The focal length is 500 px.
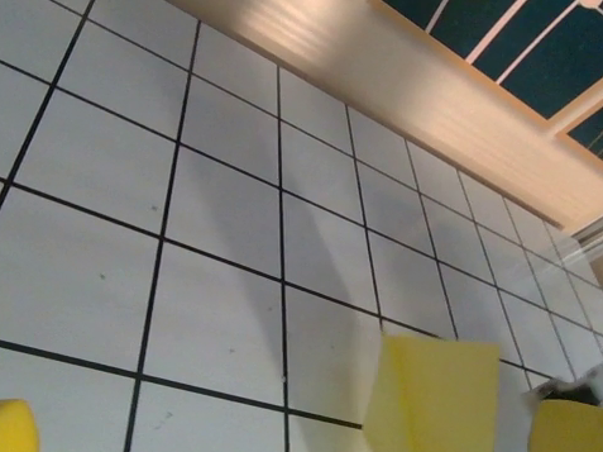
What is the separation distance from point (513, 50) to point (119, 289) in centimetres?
54.9

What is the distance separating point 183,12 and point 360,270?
0.324 metres

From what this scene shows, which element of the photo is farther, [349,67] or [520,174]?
[520,174]

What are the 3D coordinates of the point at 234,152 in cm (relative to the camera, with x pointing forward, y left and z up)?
(43.9, 5.9, 6.4)

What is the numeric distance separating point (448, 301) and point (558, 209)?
1.447 ft

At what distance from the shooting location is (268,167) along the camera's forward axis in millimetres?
456

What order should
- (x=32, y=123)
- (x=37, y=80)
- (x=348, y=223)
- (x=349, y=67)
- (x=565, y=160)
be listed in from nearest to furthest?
(x=32, y=123)
(x=37, y=80)
(x=348, y=223)
(x=349, y=67)
(x=565, y=160)

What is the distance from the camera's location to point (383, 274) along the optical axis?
46.9cm

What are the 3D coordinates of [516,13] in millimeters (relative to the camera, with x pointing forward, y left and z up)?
(586, -244, 241)

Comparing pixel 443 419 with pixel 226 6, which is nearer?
pixel 443 419

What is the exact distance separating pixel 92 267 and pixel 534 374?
455 millimetres

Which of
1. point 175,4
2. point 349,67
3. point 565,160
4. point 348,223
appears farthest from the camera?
point 565,160

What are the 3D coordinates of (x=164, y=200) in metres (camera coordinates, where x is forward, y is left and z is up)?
(0.360, 0.099, 0.018)

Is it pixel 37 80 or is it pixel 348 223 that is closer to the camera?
pixel 37 80

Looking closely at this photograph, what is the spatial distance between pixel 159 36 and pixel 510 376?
47.3cm

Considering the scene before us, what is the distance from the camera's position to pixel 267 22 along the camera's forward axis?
56.6 cm

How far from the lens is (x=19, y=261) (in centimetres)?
26.9

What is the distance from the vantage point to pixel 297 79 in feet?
1.926

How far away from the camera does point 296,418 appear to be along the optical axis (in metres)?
0.319

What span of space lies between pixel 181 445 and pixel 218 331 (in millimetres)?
77

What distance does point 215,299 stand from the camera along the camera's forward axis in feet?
1.101

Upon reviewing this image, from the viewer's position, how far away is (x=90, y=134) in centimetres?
35.2

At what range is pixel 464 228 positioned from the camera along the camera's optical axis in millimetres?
624
